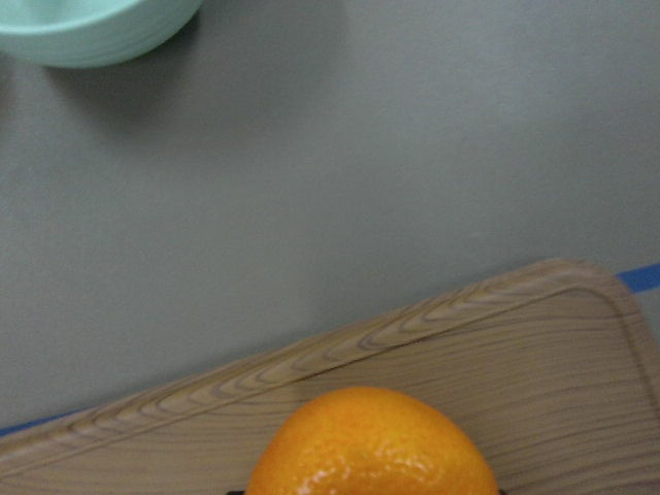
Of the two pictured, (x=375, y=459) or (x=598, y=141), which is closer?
(x=375, y=459)

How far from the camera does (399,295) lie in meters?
0.202

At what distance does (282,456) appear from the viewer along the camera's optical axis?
136mm

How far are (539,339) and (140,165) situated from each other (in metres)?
0.186

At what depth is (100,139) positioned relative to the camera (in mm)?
223

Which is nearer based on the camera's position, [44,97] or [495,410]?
[495,410]

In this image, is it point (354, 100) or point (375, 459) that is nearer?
point (375, 459)

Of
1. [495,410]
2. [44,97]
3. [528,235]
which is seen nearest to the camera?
[495,410]

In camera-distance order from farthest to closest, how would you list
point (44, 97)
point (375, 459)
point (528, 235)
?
1. point (44, 97)
2. point (528, 235)
3. point (375, 459)

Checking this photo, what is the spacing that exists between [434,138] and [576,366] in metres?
0.109

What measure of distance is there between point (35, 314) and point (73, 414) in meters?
0.048

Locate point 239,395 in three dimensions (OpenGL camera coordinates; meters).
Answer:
(-0.035, -0.057, -0.187)

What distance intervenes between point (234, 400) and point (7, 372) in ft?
0.340

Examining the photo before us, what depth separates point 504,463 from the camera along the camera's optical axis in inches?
6.91

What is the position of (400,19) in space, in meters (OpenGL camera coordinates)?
(0.033, 0.107, -0.223)

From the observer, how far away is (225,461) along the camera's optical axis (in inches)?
7.19

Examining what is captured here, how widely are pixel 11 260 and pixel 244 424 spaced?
0.427ft

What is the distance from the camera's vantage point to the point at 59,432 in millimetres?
189

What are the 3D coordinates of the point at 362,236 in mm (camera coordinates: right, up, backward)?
(14, 6, -208)

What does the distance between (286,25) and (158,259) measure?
124 millimetres

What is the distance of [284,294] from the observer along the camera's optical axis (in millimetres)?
206

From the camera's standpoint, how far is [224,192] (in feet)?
0.707

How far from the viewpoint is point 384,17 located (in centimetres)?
22.3
